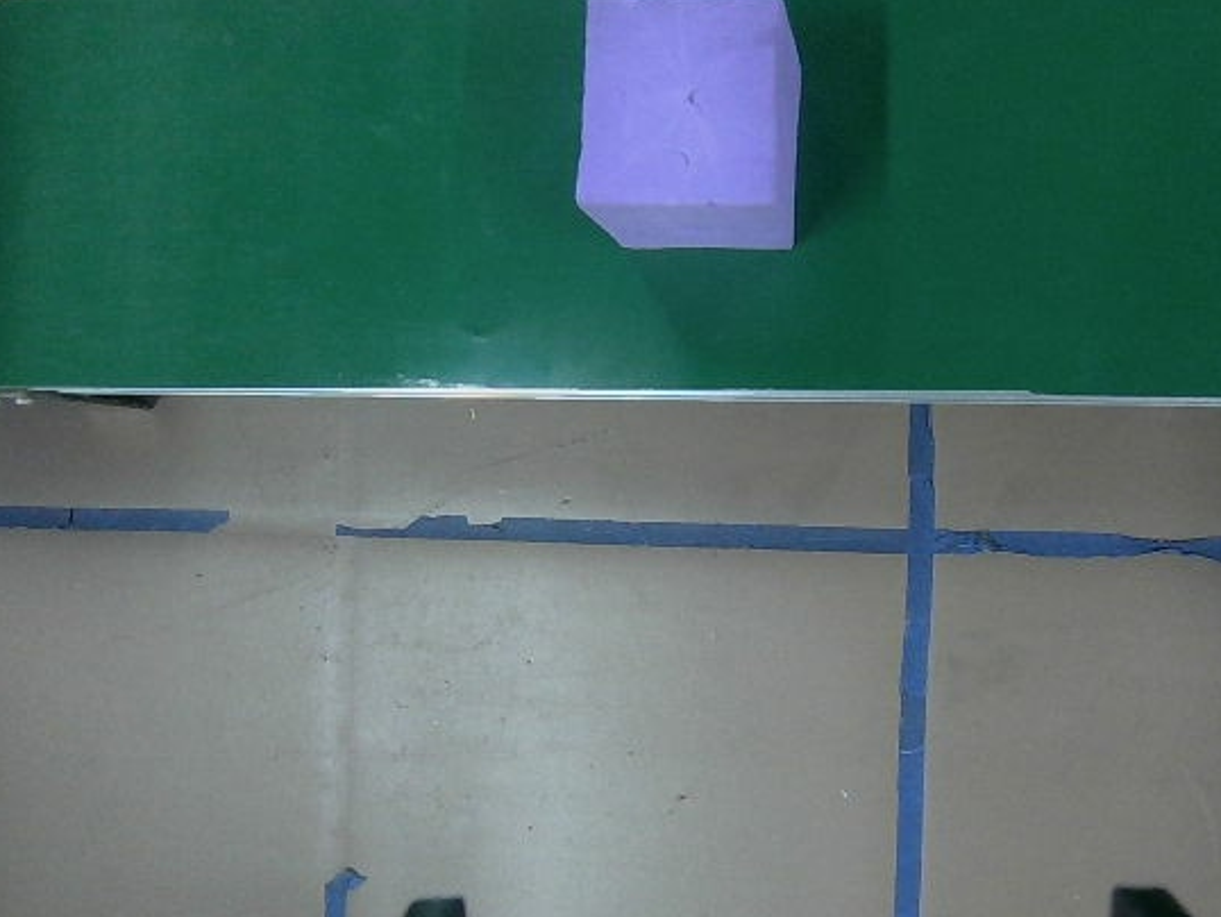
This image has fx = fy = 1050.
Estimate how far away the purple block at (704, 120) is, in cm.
30.8
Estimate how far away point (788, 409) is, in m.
0.432
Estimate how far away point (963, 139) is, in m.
0.345
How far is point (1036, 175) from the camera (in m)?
0.341
